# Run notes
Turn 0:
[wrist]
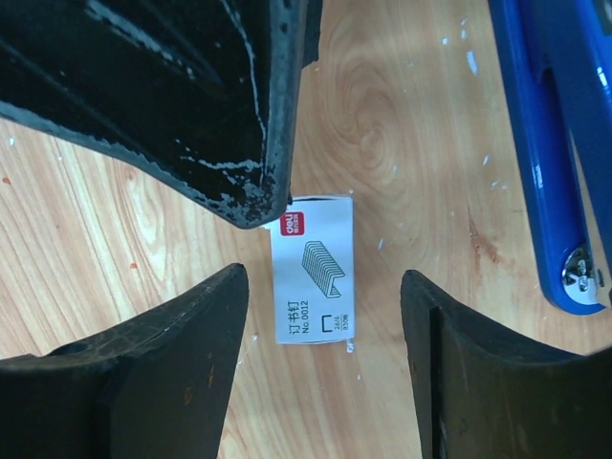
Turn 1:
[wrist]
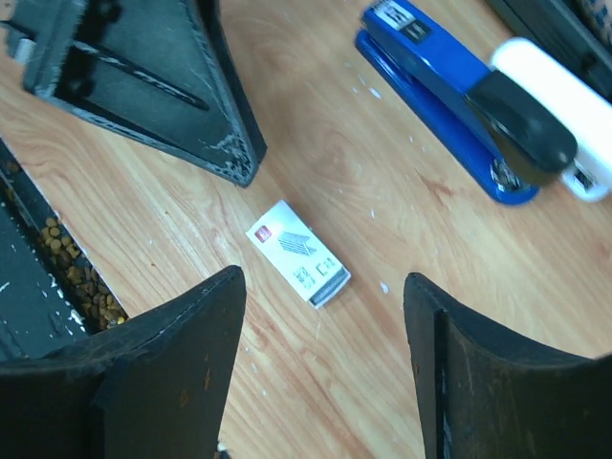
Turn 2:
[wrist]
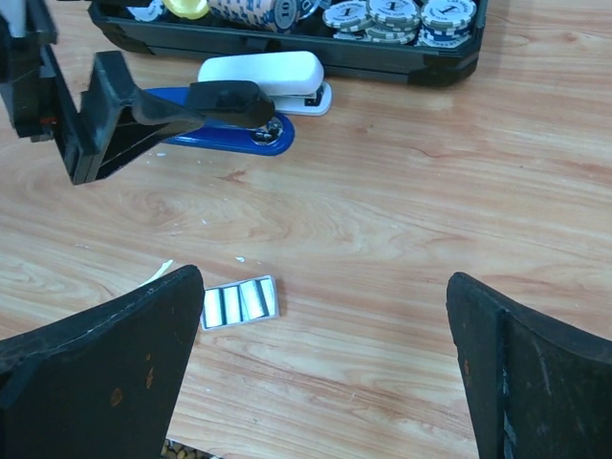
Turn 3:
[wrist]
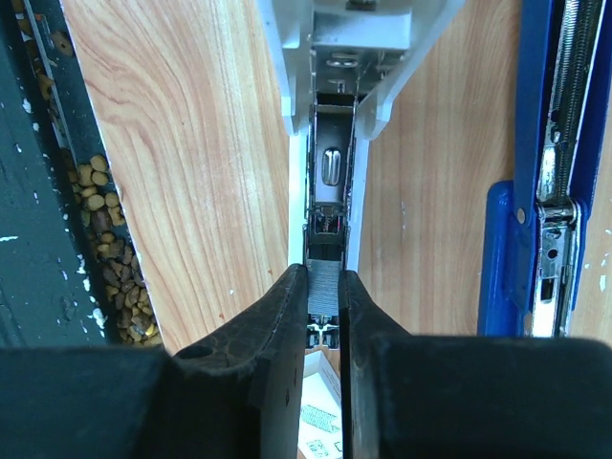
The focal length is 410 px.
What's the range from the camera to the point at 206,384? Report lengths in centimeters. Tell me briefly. Roughly 4.6 centimetres from the viewpoint.
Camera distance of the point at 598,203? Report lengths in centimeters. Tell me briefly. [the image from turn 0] Its depth is about 12.9 centimetres.
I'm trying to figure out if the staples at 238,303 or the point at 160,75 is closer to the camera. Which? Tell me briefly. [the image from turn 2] The nearer one is the staples at 238,303.
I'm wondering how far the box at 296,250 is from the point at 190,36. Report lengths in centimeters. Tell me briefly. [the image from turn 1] Around 12.5 centimetres, point to point.
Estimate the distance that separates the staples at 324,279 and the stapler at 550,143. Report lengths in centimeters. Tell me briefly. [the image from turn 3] Roughly 9.3 centimetres in a straight line.
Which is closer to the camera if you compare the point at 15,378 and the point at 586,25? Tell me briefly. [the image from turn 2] That would be the point at 15,378.
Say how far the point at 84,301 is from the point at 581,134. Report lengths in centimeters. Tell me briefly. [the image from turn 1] My estimate is 31.8 centimetres.
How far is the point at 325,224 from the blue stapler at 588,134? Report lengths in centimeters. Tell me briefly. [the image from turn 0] 9.2 centimetres or so.
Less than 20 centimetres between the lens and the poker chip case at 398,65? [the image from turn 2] No
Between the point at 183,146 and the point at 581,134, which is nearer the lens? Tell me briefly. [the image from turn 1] Pretty sure it's the point at 183,146.
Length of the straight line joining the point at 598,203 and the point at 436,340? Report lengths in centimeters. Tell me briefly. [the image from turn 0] About 8.6 centimetres.
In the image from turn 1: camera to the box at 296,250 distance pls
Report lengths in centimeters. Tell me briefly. Somewhere near 24.2 centimetres.
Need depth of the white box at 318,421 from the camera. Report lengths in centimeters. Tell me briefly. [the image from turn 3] Around 19.7 centimetres.
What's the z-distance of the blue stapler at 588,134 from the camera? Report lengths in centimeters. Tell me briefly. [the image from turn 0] Around 12.4 centimetres.
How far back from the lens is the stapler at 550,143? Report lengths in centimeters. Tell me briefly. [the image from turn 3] 13.5 centimetres, roughly.
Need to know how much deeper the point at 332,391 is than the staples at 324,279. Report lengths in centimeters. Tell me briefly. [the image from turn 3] Around 4.2 centimetres deeper.
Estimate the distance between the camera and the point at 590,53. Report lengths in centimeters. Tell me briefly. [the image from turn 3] It's roughly 12.0 centimetres from the lens.
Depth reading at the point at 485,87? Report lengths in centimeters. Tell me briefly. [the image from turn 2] I'd estimate 31.3 centimetres.
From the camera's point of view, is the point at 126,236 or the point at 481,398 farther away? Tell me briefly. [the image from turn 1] The point at 126,236 is the farther one.
